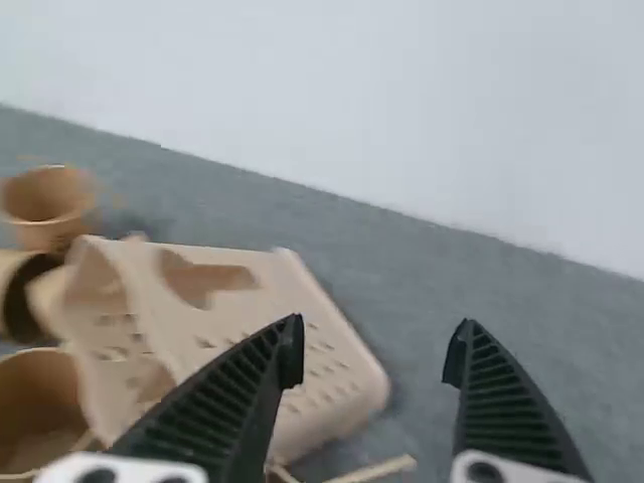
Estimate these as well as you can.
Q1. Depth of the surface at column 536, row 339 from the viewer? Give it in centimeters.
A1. The surface at column 536, row 339 sits about 45.0 centimeters away.

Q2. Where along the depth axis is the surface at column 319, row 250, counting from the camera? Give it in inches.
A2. About 19.5 inches.

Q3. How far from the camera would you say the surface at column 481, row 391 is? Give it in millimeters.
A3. It's about 94 millimeters away.

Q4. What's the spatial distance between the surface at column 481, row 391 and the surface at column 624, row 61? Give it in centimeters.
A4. Looks like 43.1 centimeters.

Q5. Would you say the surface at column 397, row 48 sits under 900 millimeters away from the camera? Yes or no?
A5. Yes.

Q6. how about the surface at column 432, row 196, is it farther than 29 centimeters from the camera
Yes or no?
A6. Yes.

